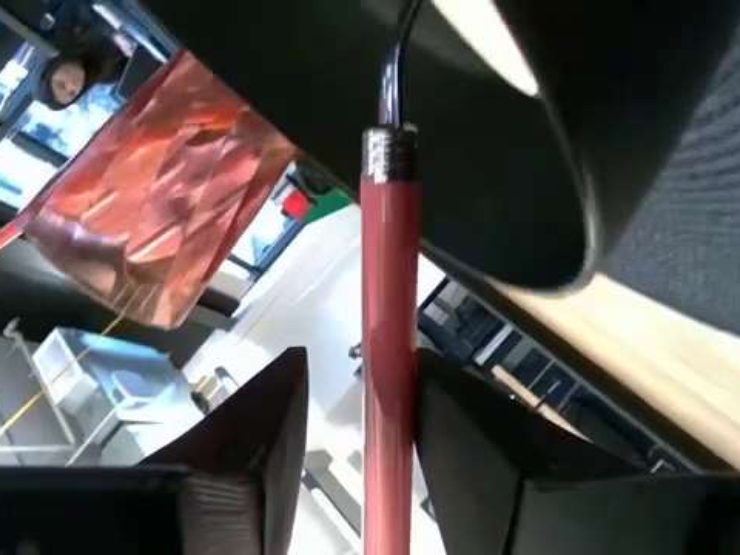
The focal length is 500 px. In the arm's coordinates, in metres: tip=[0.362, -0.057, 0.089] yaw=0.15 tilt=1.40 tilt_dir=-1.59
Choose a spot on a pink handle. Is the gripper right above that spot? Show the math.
Pink handle: pixel (386, 322)
Going straight down, the gripper lands at: (681, 47)
Error right in the picture ≈ -0.006 m
Error up in the picture ≈ 0.013 m, ignoring height (the point only appears below the landing spot because of the viewpoint)
Picture right, in the arm's axes = (cos(yaw), sin(yaw)) = (cos(0.15), sin(0.15)) = (0.989, 0.149)
Picture up, in the arm's axes = (-sin(yaw), cos(yaw)) = (-0.149, 0.989)
Move = error right × picture right + error up × picture up = -0.006 × (0.989, 0.149) + 0.013 × (-0.149, 0.989) = (-0.008, 0.012) m
Goal = tip + move = (0.362, -0.057) + (-0.008, 0.012) = (0.354, -0.045) m
Length of the move = √((-0.008)² + 0.012²) = 0.014 m
Lined up (within 0.02 m)? 0.014 < 0.02, so yes
